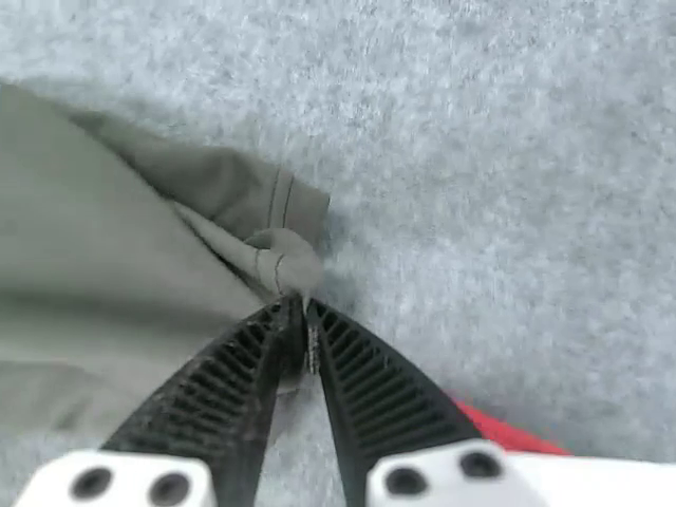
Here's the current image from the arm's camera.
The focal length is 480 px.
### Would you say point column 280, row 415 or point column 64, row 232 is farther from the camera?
I think point column 280, row 415.

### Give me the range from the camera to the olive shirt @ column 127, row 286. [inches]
About 8.4 inches.

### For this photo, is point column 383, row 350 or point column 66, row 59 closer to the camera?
The nearer one is point column 383, row 350.

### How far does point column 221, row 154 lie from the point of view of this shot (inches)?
It's 9.0 inches away.

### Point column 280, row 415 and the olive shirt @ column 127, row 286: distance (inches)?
4.3 inches

